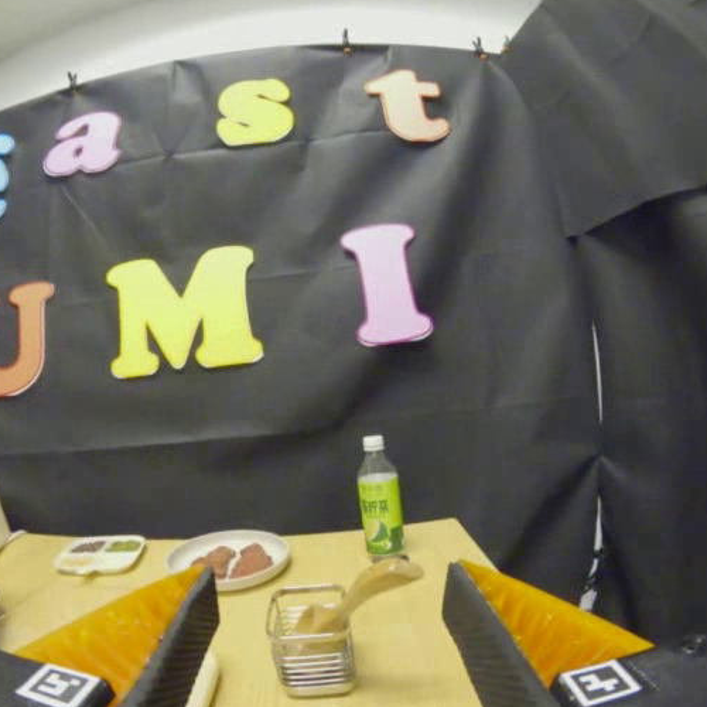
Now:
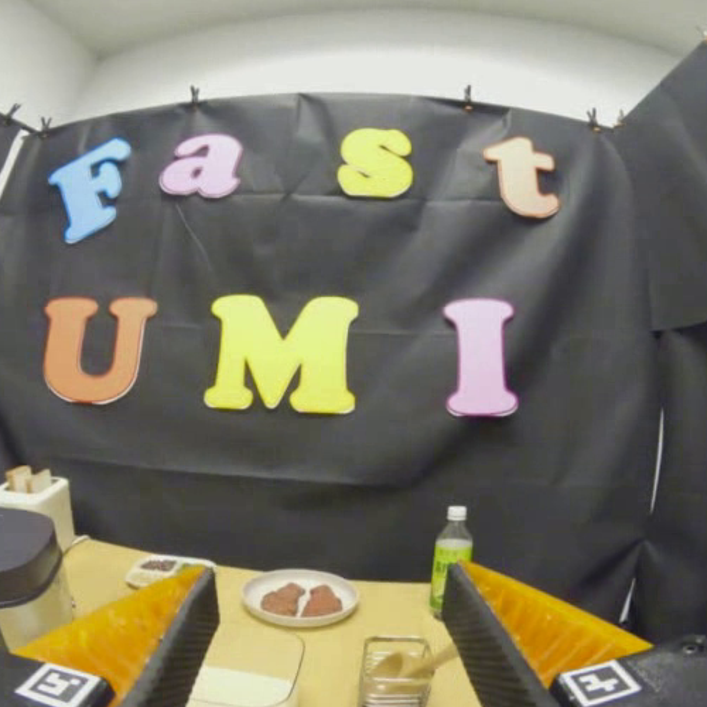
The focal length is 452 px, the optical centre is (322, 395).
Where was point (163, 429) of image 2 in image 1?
[76, 408]
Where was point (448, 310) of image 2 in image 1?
[346, 240]
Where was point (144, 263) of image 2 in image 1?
[38, 248]
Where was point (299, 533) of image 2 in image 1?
[225, 495]
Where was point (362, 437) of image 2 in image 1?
[275, 384]
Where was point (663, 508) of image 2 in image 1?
[613, 418]
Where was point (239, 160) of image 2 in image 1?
[119, 132]
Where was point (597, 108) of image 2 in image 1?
[481, 37]
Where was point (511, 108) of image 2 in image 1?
[390, 45]
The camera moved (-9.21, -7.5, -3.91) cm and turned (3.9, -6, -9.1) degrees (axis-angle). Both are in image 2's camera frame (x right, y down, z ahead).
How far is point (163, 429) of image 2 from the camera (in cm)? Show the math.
Same point in image 1: (76, 408)
Lens distortion: too large to triangulate
Estimated depth ≈ 102.9 cm
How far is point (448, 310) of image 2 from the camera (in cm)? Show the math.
Same point in image 1: (346, 240)
Lens distortion: too large to triangulate
Estimated depth ≈ 102.9 cm
